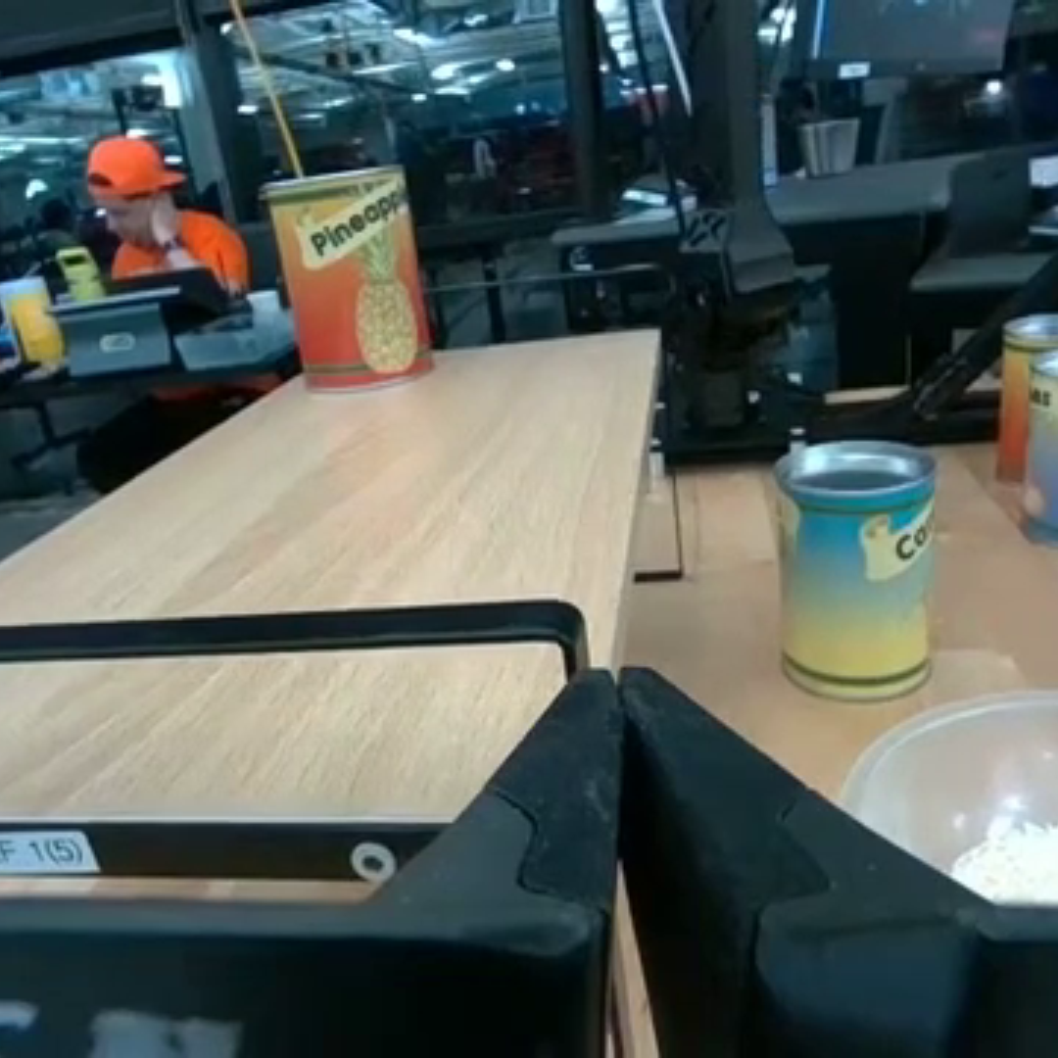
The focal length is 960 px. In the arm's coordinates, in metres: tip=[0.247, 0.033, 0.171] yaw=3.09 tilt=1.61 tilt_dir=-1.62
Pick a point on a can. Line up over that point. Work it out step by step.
Can: pixel (853, 483)
Spot straight below the gripper: (628, 921)
Error right in the picture ≈ 0.122 m
Error up in the picture ≈ 0.291 m
Picture right, in the arm's axes = (cos(yaw), sin(yaw)) = (cos(3.09), sin(3.09)) = (-0.999, 0.052)
Picture up, in the arm's axes = (-sin(yaw), cos(yaw)) = (-0.052, -0.999)
Move = error right · picture right + error up · picture up = 0.122 · (-0.999, 0.052) + 0.291 · (-0.052, -0.999) = (-0.137, -0.284) m
New position = tip + move = (0.247, 0.033) + (-0.137, -0.284) = (0.110, -0.251) m
Length of the move = √((-0.137)² + (-0.284)²) = 0.315 m
Already lined up (within 0.02 m)? 0.315 ≥ 0.02, so no
